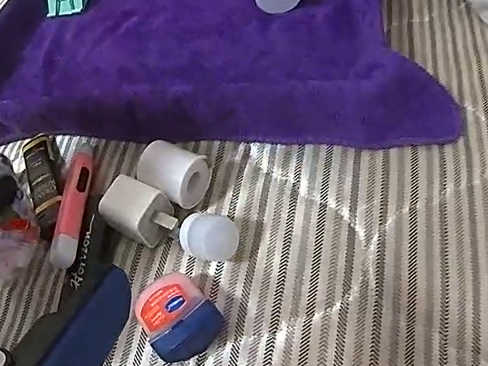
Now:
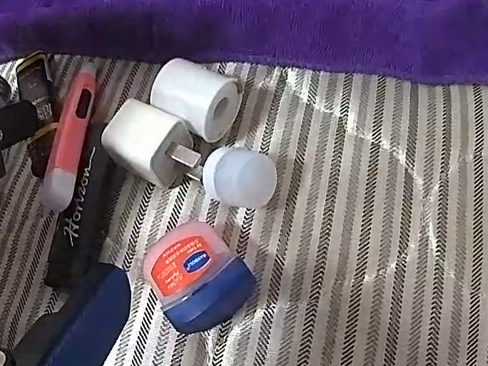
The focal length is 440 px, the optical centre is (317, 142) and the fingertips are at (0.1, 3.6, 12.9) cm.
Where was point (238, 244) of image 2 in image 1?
[210, 290]
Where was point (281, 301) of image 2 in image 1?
[246, 335]
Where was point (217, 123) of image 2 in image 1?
[191, 193]
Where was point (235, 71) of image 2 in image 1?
[207, 148]
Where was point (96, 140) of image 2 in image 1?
[94, 209]
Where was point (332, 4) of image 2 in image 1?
[281, 89]
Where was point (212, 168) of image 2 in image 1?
[186, 231]
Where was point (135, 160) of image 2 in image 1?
[127, 224]
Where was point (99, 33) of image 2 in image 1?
[92, 119]
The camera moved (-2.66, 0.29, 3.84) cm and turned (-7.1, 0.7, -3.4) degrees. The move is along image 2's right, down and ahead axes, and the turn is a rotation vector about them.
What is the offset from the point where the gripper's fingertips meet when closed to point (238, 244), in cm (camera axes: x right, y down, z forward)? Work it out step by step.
Match in image 1: (210, 290)
Lens distortion: too large to triangulate
Depth ≈ 17.1 cm
Right of the camera ≈ -3.2 cm
Down from the camera ≈ 4.1 cm
From the fingertips = (right, down, depth) − fingertips = (-3.2, 4.1, 17.1) − (0.1, 3.6, 12.9) = (-3.3, 0.5, 4.2) cm
Would the fingertips close on that exact spot? no
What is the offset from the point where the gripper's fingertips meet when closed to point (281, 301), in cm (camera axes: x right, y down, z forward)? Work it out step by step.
Match in image 1: (246, 335)
Lens distortion: too large to triangulate
Depth ≈ 16.0 cm
Right of the camera ≈ -1.4 cm
Down from the camera ≈ 6.1 cm
From the fingertips = (right, down, depth) − fingertips = (-1.4, 6.1, 16.0) − (0.1, 3.6, 12.9) = (-1.5, 2.5, 3.1) cm
Would the fingertips close on that exact spot? no
